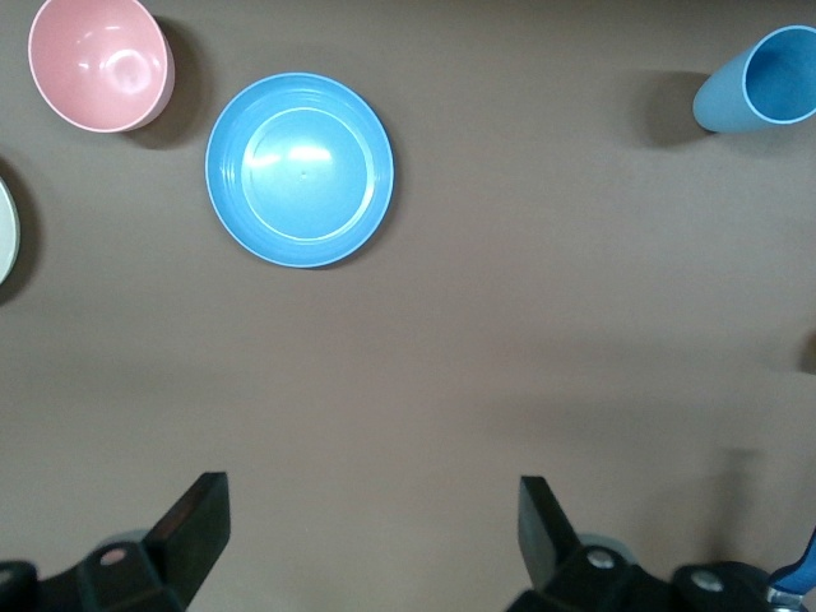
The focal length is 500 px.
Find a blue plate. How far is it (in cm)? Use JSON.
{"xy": [298, 152], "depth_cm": 52.6}
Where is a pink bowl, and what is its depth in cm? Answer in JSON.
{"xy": [100, 58], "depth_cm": 50.4}
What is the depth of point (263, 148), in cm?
52.5
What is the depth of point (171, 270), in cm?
55.8
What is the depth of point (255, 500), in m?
0.603
